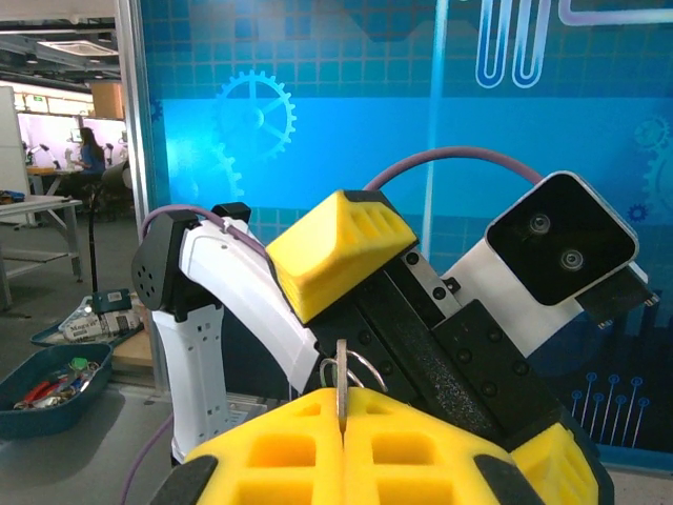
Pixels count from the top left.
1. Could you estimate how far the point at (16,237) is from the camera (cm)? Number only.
423.0
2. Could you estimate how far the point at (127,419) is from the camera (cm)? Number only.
78.2
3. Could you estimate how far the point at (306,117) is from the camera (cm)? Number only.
70.5
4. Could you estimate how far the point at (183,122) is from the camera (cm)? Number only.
74.8
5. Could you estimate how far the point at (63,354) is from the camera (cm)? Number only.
90.6
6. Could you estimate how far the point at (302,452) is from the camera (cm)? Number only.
7.3
